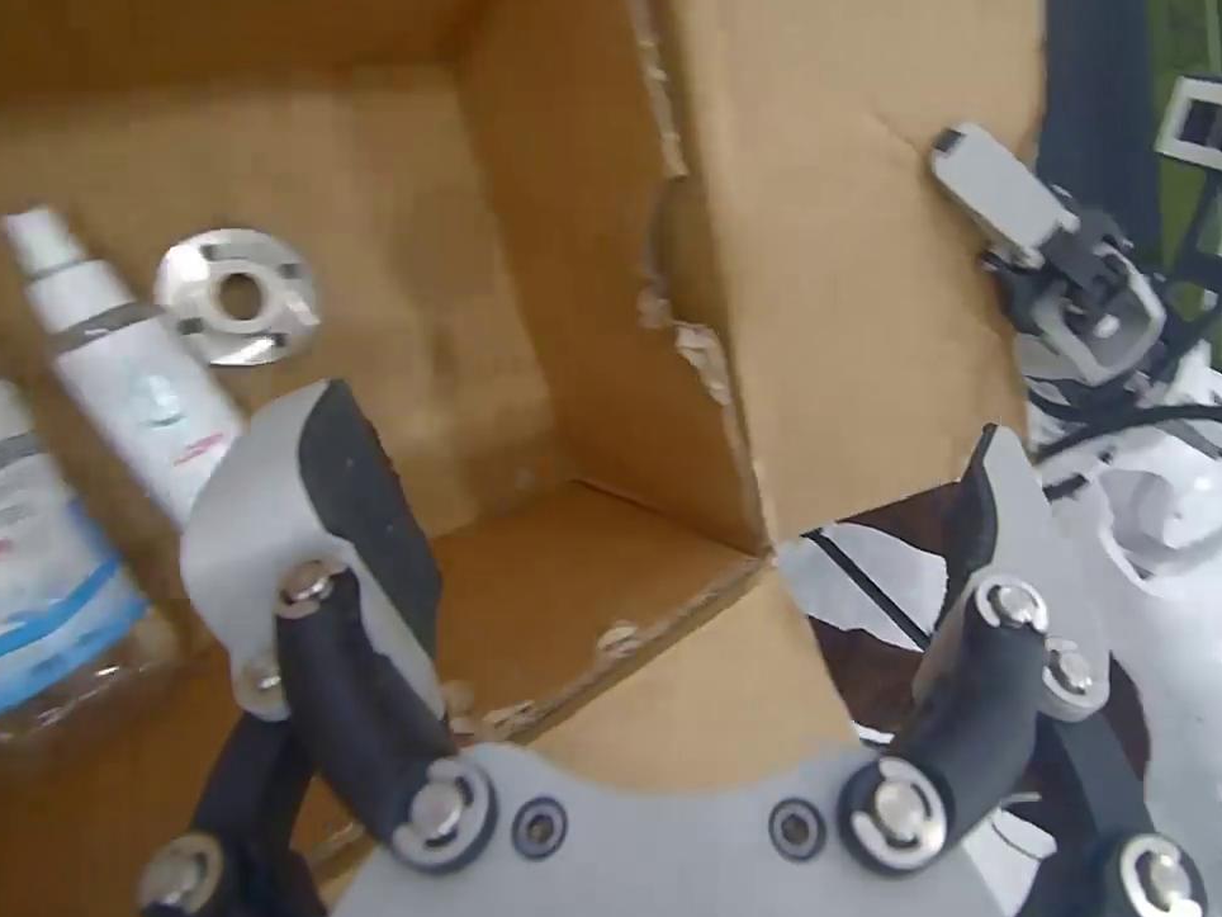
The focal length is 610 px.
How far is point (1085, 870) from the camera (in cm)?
6.3
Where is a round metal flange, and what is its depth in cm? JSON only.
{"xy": [237, 291], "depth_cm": 21.4}
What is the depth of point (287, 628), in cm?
6.9
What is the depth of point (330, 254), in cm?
23.5
